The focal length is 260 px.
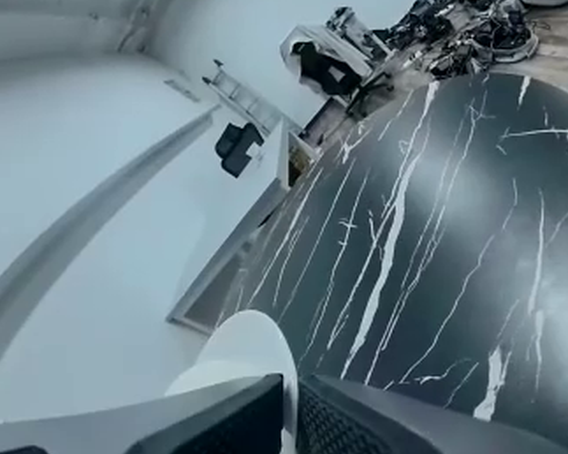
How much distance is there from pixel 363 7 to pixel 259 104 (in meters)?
2.125

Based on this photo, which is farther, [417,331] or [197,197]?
[197,197]

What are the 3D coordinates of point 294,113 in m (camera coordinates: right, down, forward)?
(0.160, -1.813, 4.067)

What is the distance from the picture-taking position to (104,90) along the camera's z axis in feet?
7.062

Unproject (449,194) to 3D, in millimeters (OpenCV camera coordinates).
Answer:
(179, -37, 258)

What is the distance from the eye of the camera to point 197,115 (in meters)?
3.117

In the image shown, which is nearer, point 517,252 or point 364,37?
point 517,252

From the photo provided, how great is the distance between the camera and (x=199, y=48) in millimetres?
3605

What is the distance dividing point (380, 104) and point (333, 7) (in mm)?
2123

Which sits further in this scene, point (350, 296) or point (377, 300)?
point (350, 296)

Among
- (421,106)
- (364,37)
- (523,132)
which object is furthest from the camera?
(364,37)

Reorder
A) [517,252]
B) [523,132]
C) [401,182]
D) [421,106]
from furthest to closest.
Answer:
1. [421,106]
2. [401,182]
3. [523,132]
4. [517,252]

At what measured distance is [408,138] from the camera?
0.386m

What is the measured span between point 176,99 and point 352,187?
132.04 inches

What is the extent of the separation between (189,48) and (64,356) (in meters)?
4.349

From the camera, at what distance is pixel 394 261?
278mm

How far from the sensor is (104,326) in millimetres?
1048

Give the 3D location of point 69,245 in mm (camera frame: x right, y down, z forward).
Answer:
(-1122, 87, 1180)

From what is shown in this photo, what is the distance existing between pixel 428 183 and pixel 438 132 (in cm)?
9.4

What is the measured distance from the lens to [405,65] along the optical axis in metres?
2.346

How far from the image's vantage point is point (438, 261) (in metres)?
0.229

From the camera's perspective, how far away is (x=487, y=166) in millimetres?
229

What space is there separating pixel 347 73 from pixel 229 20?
239.2cm
